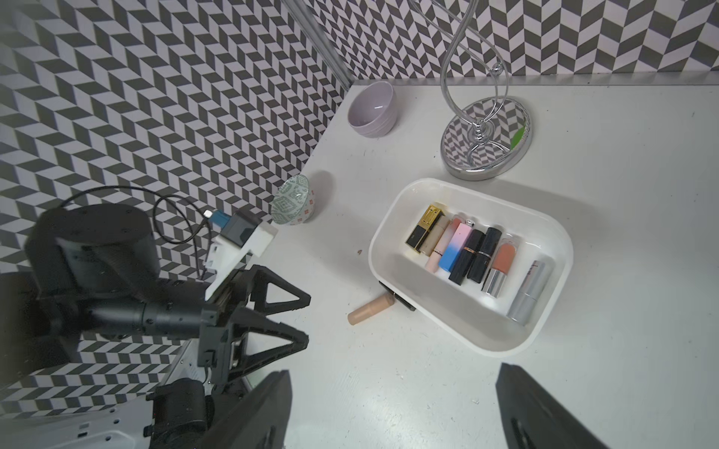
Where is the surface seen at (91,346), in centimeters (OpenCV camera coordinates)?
(-61.3, 21.8, 53.1)

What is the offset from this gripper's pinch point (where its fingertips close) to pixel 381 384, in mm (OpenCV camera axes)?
(2, 155, 276)

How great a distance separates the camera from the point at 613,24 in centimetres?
33.2

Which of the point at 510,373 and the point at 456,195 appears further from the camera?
the point at 456,195

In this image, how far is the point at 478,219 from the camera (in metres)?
0.377

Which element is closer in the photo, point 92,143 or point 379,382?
point 379,382

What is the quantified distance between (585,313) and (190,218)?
2.445ft

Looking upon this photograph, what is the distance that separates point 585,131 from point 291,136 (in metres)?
0.647

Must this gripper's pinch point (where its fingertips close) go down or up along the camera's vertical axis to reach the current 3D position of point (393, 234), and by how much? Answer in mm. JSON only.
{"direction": "up", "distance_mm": 53}

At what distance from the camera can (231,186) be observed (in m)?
0.623

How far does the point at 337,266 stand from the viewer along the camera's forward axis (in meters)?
0.494

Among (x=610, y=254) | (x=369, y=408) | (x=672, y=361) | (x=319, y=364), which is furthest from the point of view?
(x=319, y=364)

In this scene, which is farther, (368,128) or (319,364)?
(368,128)

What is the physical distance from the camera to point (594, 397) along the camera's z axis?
258 millimetres

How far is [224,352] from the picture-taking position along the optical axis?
236 millimetres

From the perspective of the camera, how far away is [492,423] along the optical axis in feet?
0.957

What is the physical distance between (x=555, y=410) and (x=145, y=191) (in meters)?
0.699

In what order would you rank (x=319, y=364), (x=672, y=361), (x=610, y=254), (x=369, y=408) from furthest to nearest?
(x=319, y=364), (x=369, y=408), (x=610, y=254), (x=672, y=361)

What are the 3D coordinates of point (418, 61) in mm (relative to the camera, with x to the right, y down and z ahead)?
(86, -358, 550)

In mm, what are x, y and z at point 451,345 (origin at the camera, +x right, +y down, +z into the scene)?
(98, 140, 344)

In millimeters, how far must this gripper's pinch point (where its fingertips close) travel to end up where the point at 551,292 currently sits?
249

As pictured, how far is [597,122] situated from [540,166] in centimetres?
9.3

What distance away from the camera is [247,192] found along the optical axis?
65.8cm

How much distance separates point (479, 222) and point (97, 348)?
2.668ft

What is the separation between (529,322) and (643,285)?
12.0 cm

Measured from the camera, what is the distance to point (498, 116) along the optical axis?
41.6 cm

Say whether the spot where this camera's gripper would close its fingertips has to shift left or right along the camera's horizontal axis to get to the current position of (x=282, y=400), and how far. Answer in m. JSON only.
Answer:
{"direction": "left", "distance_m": 0.034}
